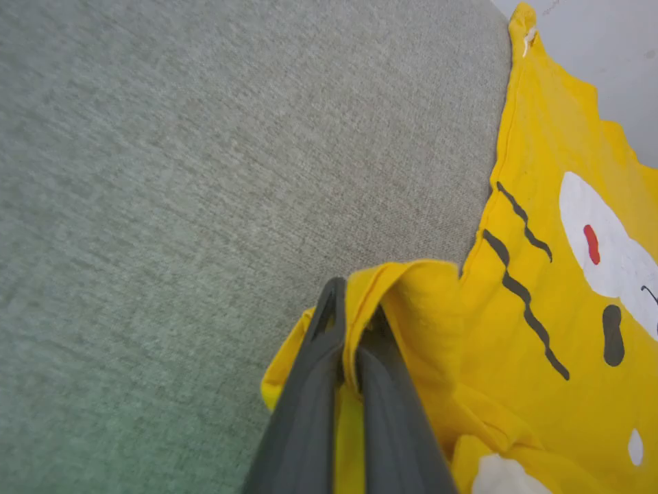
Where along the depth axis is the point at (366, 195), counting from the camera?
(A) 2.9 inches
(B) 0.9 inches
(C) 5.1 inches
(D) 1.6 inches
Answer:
(C)
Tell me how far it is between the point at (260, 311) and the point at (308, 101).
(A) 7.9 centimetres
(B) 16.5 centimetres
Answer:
(A)
